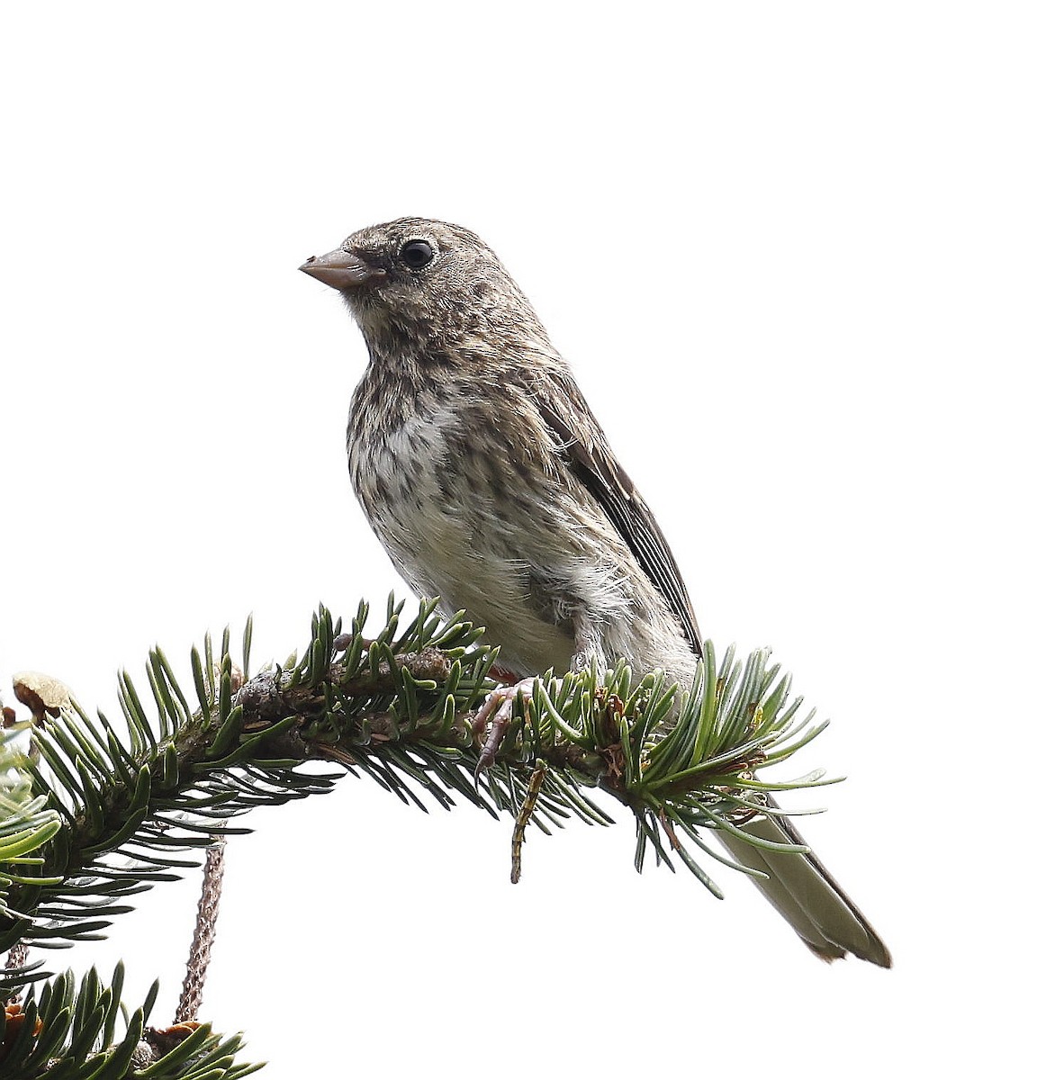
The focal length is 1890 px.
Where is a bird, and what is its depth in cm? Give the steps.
Position in the image: (526, 503)
Endpoints: (347, 238), (828, 957)
Size in pixels = √((828 - 347)² + (957 - 238)²) = 865 px
Real size ≈ 13.4 cm
Depth = focal length · real size / size in pixels = 1890 · 13.4 / 865 = 29.3 cm
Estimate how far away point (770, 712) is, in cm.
20.9
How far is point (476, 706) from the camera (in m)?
0.215
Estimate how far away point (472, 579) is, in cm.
28.1
